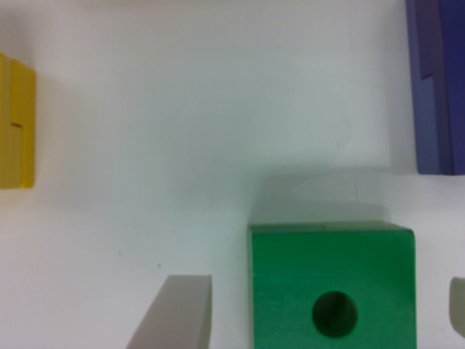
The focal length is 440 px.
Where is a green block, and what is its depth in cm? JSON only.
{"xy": [333, 285], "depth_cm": 15.8}
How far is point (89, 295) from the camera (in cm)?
18.5
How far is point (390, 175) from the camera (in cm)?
18.7
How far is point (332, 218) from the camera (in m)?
0.19
